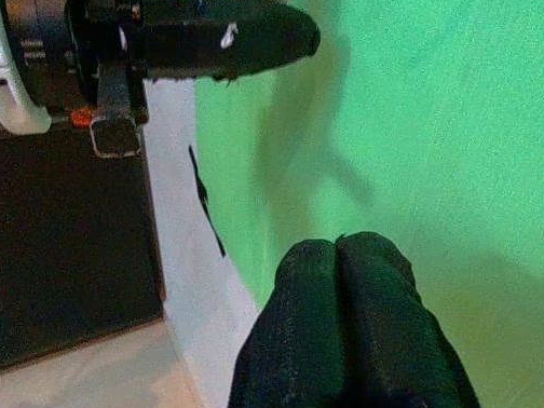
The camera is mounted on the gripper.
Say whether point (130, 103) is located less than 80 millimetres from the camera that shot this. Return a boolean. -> False
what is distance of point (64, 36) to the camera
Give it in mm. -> Approximately 150 millimetres.
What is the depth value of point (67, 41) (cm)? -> Roughly 15.1 centimetres.
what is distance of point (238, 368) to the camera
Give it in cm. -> The camera is 6.7 centimetres from point (238, 368).
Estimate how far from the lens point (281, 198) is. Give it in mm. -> Looks like 279 millimetres.
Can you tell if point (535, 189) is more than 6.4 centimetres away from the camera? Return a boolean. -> True
